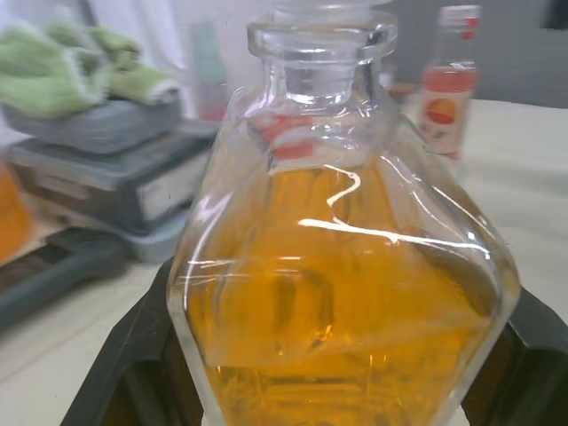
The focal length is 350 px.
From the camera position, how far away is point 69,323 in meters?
0.286

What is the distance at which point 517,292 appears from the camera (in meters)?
0.065

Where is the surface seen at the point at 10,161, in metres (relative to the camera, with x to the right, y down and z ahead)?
(-0.303, -0.057, 0.381)

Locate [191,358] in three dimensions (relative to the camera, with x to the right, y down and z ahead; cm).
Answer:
(-1.7, 2.6, 6.3)

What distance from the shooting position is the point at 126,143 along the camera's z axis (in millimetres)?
354

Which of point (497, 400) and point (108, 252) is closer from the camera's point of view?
point (497, 400)

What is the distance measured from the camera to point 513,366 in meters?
0.060

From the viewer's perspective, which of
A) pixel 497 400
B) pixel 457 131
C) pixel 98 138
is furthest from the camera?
pixel 457 131

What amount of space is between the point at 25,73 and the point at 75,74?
4.9cm

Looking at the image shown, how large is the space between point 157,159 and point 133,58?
4.82 inches

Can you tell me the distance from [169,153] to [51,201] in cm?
15.2

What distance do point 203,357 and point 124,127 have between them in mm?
338

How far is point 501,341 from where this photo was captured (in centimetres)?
6.3

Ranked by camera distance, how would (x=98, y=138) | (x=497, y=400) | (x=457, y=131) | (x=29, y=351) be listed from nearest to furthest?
(x=497, y=400) → (x=29, y=351) → (x=98, y=138) → (x=457, y=131)

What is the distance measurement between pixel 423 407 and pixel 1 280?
35.2 cm

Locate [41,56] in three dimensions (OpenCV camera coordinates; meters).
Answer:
(-0.217, -0.141, 0.307)

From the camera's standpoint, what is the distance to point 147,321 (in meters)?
0.064

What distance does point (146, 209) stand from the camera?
0.329 m

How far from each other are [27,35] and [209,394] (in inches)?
14.99

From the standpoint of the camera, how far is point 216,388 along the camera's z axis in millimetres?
65

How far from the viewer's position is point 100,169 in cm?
32.5

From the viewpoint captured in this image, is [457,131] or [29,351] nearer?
[29,351]

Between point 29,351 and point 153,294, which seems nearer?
point 153,294
